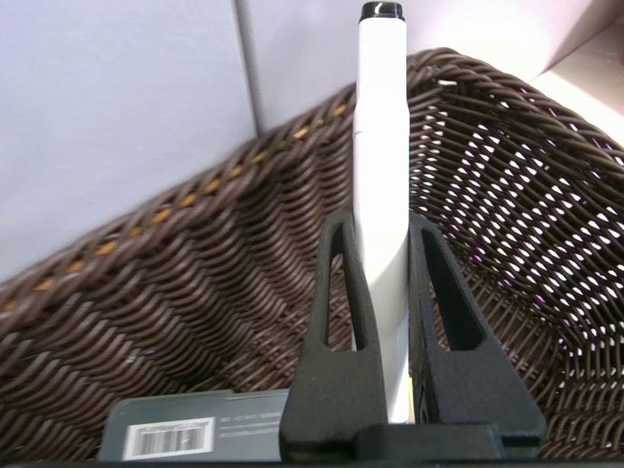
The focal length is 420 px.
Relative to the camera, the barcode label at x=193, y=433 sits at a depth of 177 mm.
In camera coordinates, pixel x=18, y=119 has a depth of 113 mm.
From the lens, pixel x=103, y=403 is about 186 mm away.
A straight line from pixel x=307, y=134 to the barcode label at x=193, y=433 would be 133 mm long.
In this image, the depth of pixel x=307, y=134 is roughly 178 mm.
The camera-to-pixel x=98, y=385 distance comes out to 178 mm.
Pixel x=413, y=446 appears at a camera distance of 80 mm.
